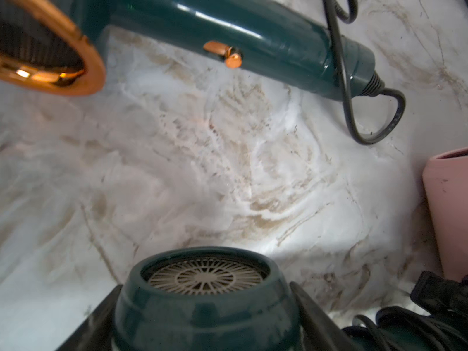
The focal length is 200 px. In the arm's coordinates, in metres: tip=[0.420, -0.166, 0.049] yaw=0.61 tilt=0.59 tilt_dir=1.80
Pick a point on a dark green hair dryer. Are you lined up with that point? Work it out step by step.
Dark green hair dryer: pixel (312, 62)
Going straight down, the gripper lands at: (193, 267)
Error right in the picture ≈ 0.066 m
Error up in the picture ≈ 0.119 m
Picture right, in the arm's axes = (cos(yaw), sin(yaw)) = (cos(0.61), sin(0.61)) = (0.820, 0.573)
Picture up, in the arm's axes = (-sin(yaw), cos(yaw)) = (-0.573, 0.820)
Move = error right × picture right + error up × picture up = 0.066 × (0.820, 0.573) + 0.119 × (-0.573, 0.820) = (-0.014, 0.135) m
New position = tip + move = (0.420, -0.166) + (-0.014, 0.135) = (0.406, -0.031) m
Length of the move = √((-0.014)² + 0.135²) = 0.136 m
Lined up (within 0.02 m)? 0.136 ≥ 0.02, so no
